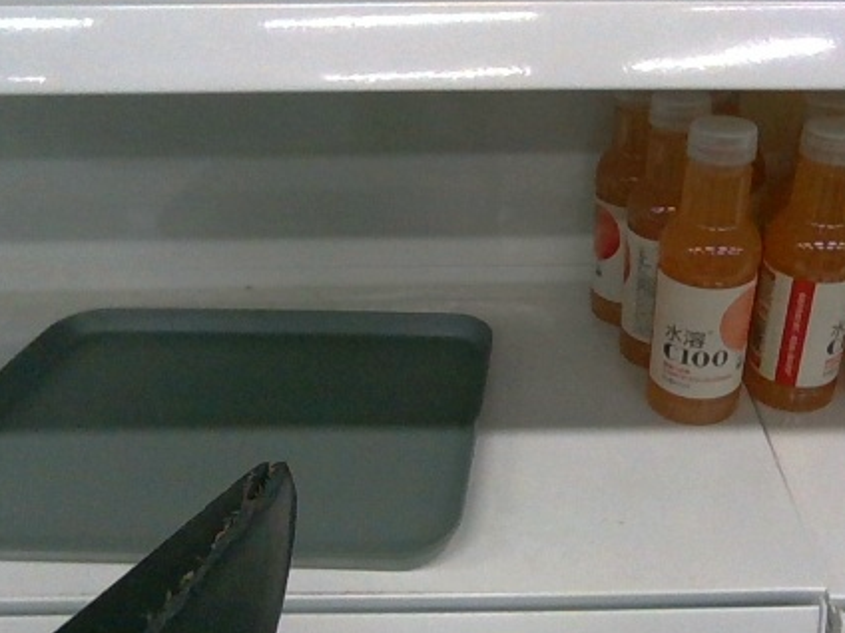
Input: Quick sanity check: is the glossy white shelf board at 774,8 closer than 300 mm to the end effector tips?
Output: Yep
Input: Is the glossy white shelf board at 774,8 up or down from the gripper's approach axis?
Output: Up
